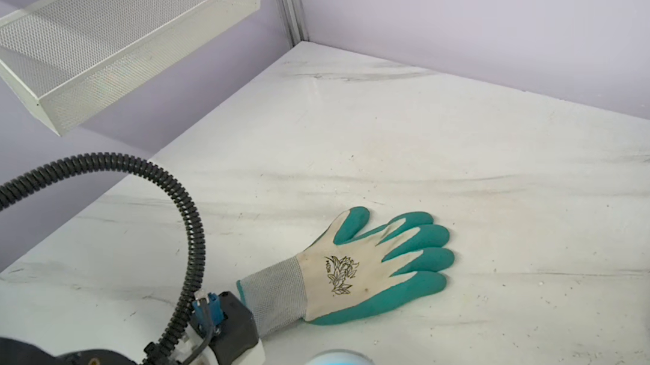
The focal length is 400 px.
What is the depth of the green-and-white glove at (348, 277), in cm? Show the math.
Real size ≈ 10.7 cm
Edges: (329, 226), (364, 317)
Apparent size = √((364 − 329)² + (317 − 226)²) = 97 px
Depth = focal length × real size / apparent size = 400 × 10.7 / 97 = 44.1 cm
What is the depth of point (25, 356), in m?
0.115
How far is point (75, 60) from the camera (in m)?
0.532
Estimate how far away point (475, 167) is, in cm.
49.7
